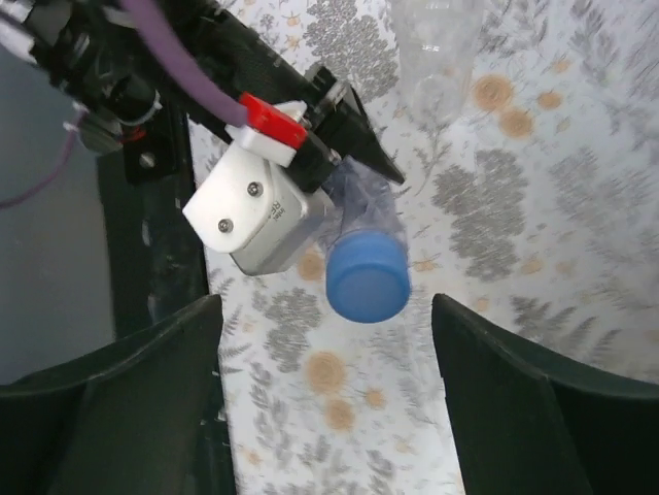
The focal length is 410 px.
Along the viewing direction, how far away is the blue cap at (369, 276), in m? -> 0.144 metres
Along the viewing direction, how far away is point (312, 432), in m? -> 0.390 metres
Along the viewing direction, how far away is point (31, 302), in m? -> 0.496 metres
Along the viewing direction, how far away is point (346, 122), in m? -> 0.192 metres
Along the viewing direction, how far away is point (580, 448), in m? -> 0.061 metres
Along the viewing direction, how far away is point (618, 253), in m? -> 0.356 metres
